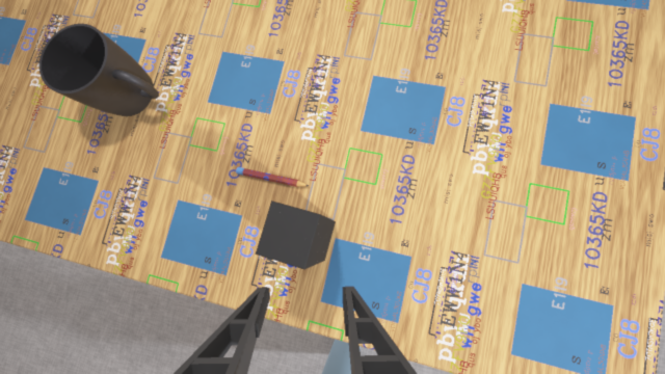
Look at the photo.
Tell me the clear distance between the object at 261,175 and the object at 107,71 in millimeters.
126
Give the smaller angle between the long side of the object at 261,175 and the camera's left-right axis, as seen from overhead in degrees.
13
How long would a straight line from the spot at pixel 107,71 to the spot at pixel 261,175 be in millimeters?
190
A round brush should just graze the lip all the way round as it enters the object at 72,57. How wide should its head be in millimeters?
74
